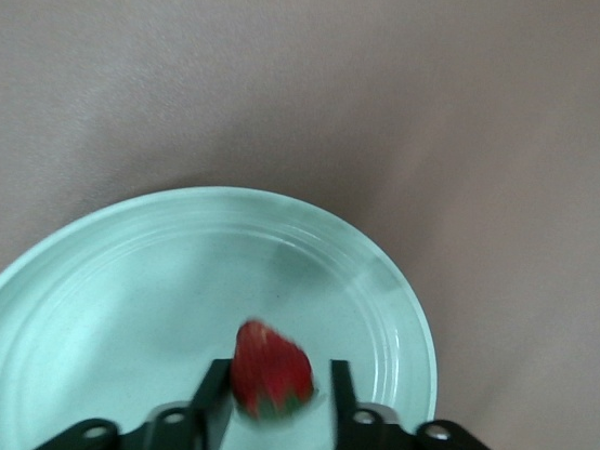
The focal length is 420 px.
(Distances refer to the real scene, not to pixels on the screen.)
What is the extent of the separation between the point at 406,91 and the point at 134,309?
154mm

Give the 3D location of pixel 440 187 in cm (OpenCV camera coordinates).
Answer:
(6.9, -1.8, 20.6)

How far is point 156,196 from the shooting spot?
153 millimetres

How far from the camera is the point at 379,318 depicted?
0.635 feet

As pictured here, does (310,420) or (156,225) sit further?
(310,420)

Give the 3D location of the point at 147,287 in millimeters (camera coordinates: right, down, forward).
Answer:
(-63, 26, 175)

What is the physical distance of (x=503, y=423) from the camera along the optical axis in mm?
241

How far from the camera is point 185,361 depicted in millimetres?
184

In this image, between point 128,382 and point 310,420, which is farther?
point 310,420

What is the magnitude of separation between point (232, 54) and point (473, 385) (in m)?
0.211

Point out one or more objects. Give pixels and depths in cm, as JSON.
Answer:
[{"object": "plate", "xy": [87, 286], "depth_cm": 16.7}, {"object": "strawberry", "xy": [271, 370], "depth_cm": 14.2}]

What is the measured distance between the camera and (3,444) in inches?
6.48

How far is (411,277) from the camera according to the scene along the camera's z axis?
8.25 inches

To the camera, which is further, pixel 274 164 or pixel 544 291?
pixel 544 291

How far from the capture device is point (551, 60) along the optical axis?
0.686 ft

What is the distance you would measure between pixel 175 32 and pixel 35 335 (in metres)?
0.131

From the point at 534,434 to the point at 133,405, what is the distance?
229mm

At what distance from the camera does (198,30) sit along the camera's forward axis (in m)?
0.168
